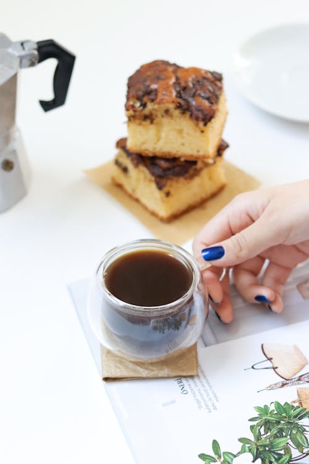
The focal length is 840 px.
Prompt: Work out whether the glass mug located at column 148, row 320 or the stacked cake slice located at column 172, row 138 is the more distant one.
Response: stacked cake slice

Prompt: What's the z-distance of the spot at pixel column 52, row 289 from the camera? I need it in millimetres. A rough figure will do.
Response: 651

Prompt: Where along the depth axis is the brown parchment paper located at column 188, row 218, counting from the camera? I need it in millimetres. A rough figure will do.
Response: 718

